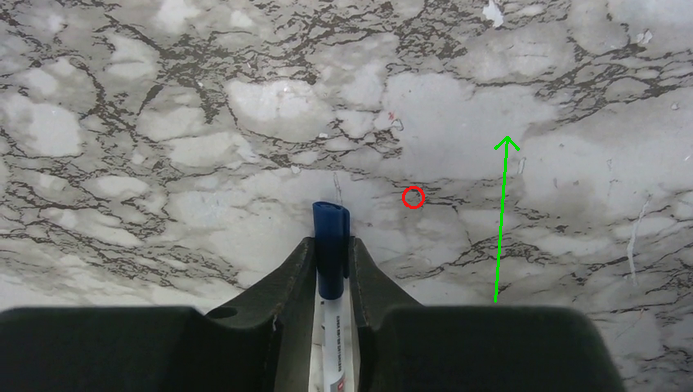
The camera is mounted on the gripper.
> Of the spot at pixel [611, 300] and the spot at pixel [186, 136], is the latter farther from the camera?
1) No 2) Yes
1
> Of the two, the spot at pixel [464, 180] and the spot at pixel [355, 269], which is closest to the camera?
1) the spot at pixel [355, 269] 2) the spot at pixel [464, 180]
1
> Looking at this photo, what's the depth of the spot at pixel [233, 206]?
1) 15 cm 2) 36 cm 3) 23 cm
1
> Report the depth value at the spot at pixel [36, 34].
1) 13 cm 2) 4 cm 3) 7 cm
1
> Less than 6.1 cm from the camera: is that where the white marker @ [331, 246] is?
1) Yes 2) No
2
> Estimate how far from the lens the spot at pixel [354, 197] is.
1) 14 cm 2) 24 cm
1
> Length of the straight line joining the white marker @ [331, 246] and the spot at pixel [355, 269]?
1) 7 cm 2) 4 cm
2
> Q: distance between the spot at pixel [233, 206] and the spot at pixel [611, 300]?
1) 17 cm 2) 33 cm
1
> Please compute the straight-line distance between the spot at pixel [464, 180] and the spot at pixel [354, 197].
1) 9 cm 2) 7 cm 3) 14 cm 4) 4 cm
4
